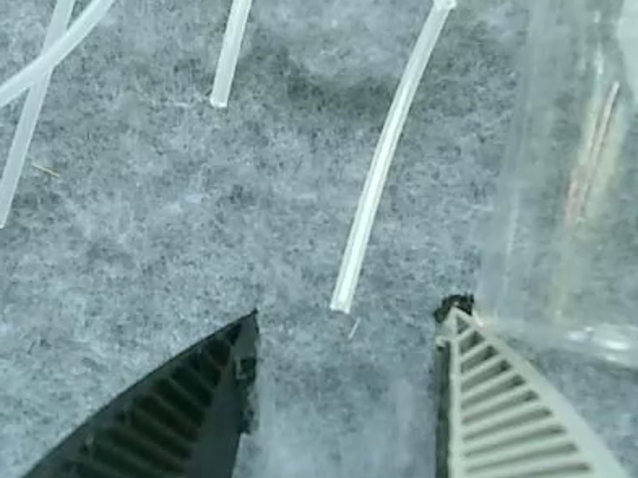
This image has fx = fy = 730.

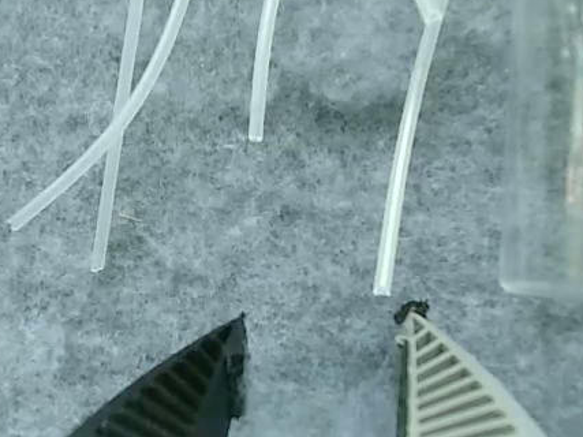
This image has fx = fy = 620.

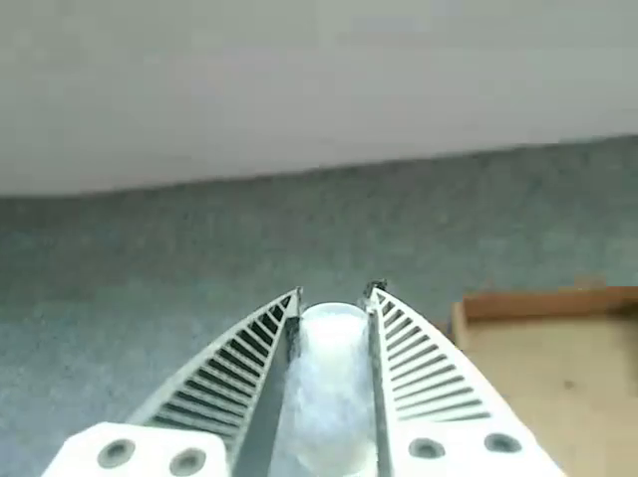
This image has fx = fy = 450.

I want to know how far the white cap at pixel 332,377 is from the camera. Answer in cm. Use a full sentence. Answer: From the viewpoint of this photo, the white cap at pixel 332,377 is 12.3 centimetres away.
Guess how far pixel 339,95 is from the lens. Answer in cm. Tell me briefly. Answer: The camera is separated from pixel 339,95 by 41.2 centimetres.
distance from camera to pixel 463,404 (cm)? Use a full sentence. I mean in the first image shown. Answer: Relative to the camera, pixel 463,404 sits at a depth of 10.6 centimetres.
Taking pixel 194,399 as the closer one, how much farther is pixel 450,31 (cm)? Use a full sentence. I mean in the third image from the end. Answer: The distance from the camera to pixel 450,31 exceeds that to pixel 194,399 by 2.5 centimetres.
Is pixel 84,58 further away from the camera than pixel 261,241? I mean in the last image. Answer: no
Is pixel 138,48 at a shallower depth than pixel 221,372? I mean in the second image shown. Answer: no
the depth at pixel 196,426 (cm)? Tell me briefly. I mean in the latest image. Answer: Pixel 196,426 appears at a camera distance of 8.4 centimetres.
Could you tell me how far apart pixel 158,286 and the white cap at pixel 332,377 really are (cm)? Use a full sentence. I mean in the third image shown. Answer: Between pixel 158,286 and the white cap at pixel 332,377, the distance is 37.8 centimetres.
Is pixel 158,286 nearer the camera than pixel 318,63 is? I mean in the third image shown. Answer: no
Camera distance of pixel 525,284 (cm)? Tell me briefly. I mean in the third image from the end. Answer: The range from the camera to pixel 525,284 is 13.2 centimetres.
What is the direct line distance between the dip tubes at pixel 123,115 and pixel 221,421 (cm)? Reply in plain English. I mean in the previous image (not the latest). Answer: Straight-line distance, the dip tubes at pixel 123,115 to pixel 221,421: 7.9 centimetres.
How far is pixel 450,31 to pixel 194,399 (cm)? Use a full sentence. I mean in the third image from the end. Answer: In the real scene, pixel 450,31 and pixel 194,399 are separated by 7.9 centimetres, point to point.
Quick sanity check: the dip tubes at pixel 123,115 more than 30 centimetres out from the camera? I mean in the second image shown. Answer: no
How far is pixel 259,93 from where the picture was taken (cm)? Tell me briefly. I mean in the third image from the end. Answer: By my estimate, pixel 259,93 is 13.8 centimetres from the camera.
